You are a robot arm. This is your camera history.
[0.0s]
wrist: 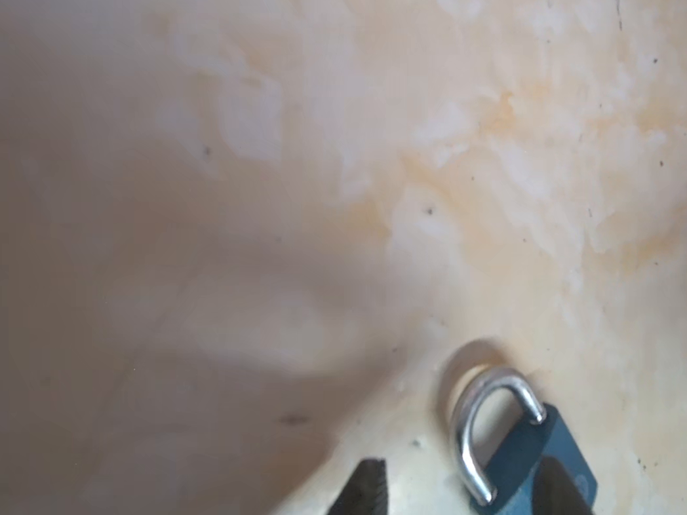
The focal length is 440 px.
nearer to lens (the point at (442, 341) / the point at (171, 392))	point at (171, 392)
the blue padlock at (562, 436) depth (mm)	125
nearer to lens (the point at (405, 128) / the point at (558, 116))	point at (405, 128)
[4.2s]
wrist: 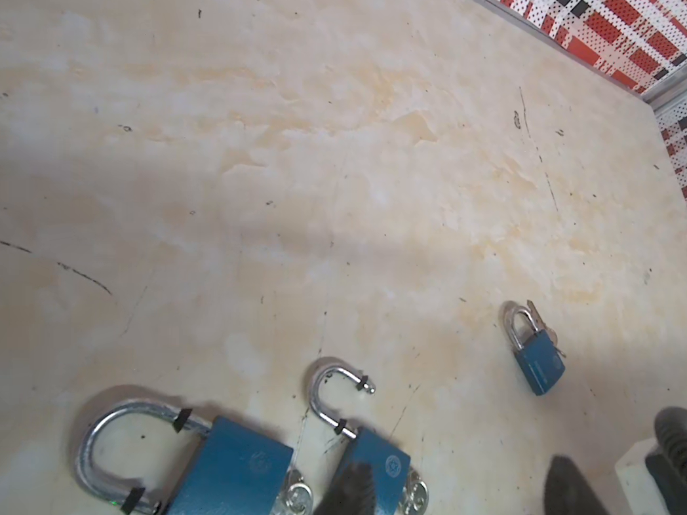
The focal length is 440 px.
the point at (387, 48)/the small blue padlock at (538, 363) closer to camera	small blue padlock at (538, 363)
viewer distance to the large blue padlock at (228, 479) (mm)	215
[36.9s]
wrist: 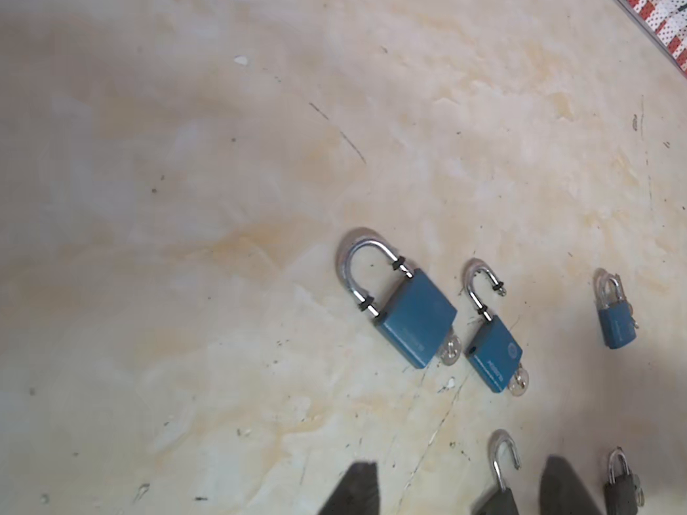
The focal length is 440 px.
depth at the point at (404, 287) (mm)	272
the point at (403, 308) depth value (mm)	266
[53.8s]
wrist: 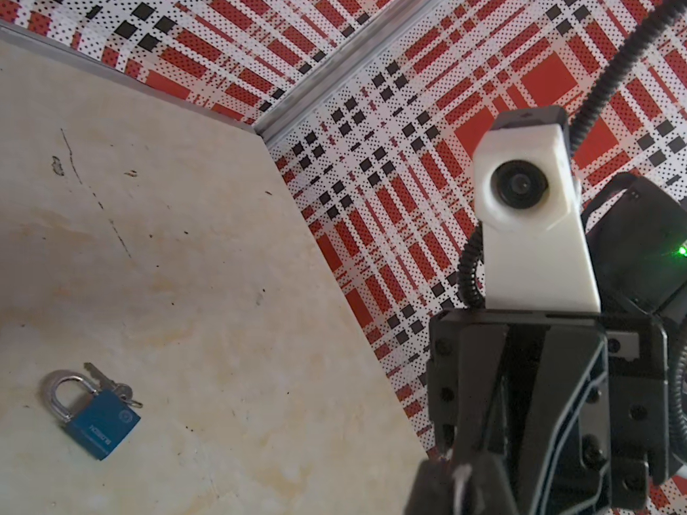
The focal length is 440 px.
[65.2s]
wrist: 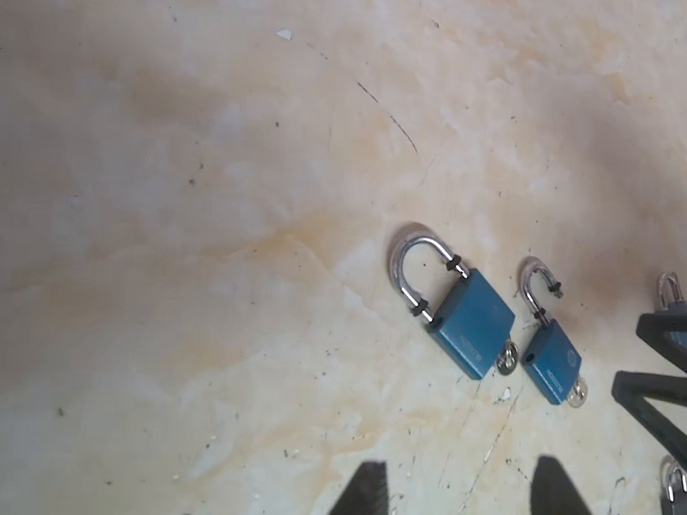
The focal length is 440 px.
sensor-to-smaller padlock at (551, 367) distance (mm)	254
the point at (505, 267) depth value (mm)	267
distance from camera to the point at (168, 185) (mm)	203
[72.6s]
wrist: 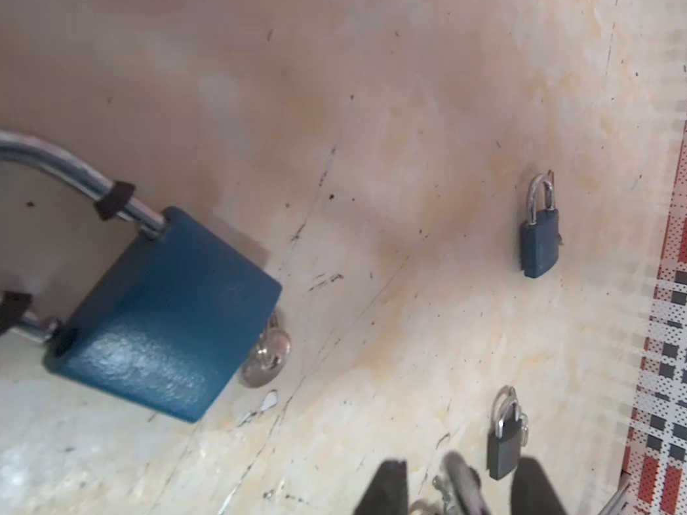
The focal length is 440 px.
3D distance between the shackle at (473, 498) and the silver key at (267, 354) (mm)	87
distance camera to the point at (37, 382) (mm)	133
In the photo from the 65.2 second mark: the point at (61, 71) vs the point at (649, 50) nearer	point at (61, 71)
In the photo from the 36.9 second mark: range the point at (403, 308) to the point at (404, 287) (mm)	13
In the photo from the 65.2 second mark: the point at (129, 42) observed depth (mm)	204
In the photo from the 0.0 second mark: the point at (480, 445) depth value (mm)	128
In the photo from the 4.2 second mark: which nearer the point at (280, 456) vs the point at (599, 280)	point at (280, 456)
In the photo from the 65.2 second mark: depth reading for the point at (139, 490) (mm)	188
